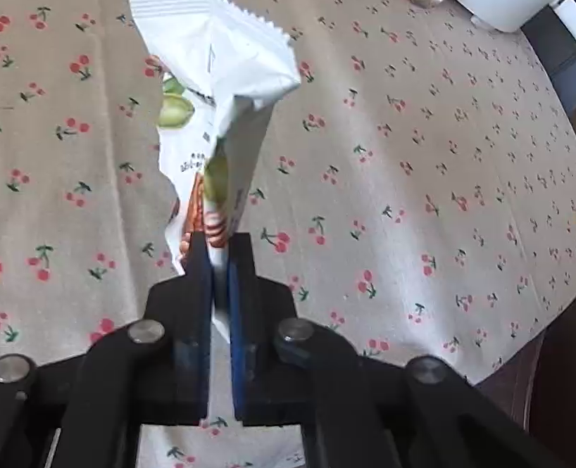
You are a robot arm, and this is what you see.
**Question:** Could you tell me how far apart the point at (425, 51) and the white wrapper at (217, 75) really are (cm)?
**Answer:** 32.9 cm

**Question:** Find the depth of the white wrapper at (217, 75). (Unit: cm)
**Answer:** 8.0 cm

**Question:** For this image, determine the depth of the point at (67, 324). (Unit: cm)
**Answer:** 18.1 cm

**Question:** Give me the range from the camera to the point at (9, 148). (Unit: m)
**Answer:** 0.184 m

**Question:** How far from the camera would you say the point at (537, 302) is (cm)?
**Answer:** 31.4 cm

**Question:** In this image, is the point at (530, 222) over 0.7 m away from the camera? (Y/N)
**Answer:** N

